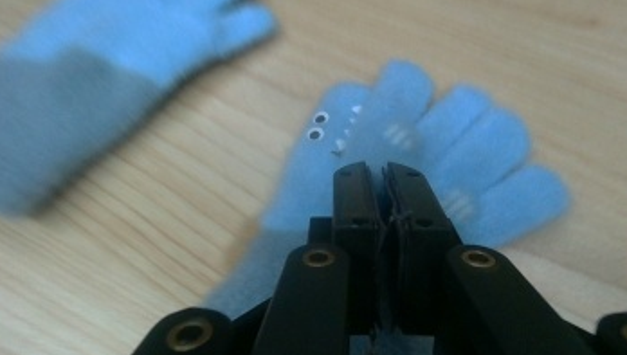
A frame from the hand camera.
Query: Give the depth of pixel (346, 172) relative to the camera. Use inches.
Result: Roughly 3.8 inches from the viewpoint.
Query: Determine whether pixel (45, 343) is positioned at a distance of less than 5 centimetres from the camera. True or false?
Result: false
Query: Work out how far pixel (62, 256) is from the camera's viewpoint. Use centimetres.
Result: It's about 12.7 centimetres away.
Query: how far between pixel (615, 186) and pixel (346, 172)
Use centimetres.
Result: Close to 10.2 centimetres.
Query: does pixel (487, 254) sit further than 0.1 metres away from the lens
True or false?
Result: false
